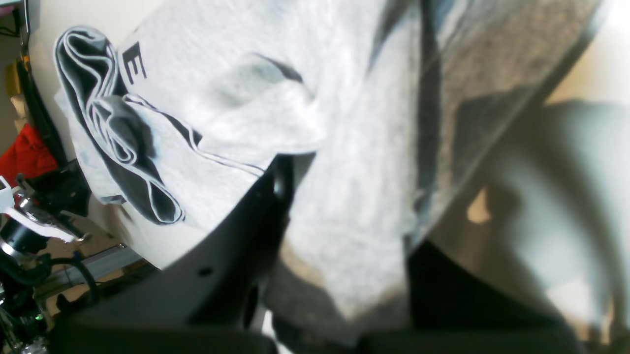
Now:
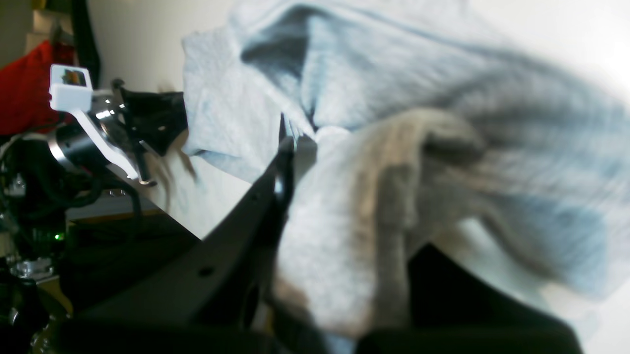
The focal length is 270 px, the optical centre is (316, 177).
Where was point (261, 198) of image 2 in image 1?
on the gripper
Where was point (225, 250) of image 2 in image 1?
on the gripper
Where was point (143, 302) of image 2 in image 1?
on the gripper
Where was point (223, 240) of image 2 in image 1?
on the gripper
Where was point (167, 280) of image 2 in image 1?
on the gripper
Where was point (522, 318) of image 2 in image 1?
on the gripper
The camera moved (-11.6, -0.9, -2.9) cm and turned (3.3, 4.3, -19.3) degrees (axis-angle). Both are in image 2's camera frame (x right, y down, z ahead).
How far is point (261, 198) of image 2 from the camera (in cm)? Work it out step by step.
Same point in image 1: it moves with the camera, so can't triangulate
Depth ≈ 8.3 cm
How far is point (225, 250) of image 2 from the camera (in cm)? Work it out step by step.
Same point in image 1: it moves with the camera, so can't triangulate
Depth ≈ 6.4 cm
